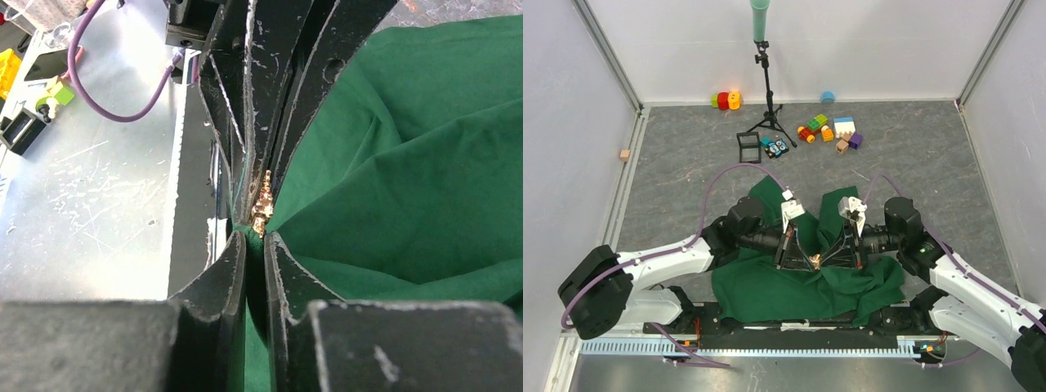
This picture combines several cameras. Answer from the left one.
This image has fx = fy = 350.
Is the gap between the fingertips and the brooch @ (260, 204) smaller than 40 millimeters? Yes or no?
Yes.
